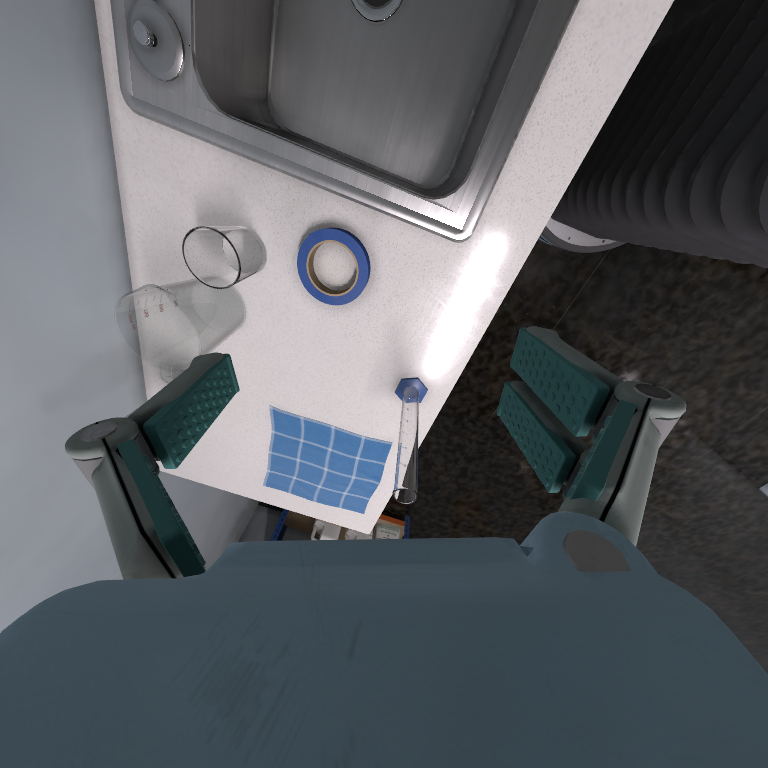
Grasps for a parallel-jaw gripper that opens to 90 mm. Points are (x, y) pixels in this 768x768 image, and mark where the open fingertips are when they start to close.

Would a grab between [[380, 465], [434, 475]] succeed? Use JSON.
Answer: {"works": true}

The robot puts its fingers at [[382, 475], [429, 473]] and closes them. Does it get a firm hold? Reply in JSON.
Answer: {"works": true}

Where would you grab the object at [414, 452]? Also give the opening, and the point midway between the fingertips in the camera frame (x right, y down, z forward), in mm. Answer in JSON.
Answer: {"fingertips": [[386, 473], [426, 476]], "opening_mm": 53, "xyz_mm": [30, 121, 390]}

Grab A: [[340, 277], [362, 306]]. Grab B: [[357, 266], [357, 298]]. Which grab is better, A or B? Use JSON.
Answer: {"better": "A", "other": "finger_hits_object"}

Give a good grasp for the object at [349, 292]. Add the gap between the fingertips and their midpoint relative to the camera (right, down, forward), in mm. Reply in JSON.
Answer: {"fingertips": [[309, 227], [326, 252]], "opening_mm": 42, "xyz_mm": [-101, -222, 450]}

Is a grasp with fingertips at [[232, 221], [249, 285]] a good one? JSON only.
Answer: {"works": true}

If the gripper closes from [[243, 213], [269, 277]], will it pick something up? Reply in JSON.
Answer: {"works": false, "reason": "slips"}

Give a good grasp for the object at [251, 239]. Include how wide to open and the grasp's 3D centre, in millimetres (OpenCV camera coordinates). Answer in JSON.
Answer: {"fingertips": [[226, 219], [254, 281]], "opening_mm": 84, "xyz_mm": [-204, -189, 417]}

